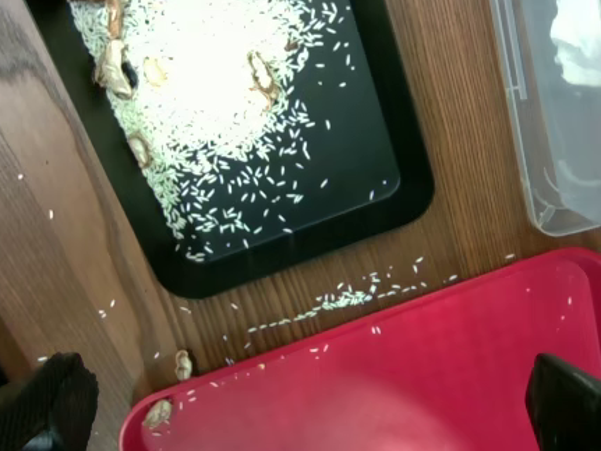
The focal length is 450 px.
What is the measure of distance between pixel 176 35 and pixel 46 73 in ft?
0.282

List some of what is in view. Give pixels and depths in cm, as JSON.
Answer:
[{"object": "scrap", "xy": [155, 415], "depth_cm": 35.8}]

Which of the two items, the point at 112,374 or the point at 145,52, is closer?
the point at 145,52

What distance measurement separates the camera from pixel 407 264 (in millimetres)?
345

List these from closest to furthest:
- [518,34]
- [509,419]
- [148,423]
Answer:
[518,34] < [148,423] < [509,419]

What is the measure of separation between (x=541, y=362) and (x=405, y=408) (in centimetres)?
31.8

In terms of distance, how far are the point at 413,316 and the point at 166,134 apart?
22.8 cm

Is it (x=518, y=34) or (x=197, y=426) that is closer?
(x=518, y=34)

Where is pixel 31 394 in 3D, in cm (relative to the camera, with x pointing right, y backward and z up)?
(-4.5, -7.7, -2.8)

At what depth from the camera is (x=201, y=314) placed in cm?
34.2

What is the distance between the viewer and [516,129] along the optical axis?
0.322m

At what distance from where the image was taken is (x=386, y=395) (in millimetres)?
374

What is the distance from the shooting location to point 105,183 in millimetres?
310

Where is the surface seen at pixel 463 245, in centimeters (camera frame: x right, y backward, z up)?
(12.6, -34.5, -1.5)

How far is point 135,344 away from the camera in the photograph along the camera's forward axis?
344 millimetres

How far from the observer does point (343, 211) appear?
32.7cm

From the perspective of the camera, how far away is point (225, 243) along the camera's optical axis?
325 millimetres

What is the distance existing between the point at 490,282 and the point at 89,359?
313 millimetres
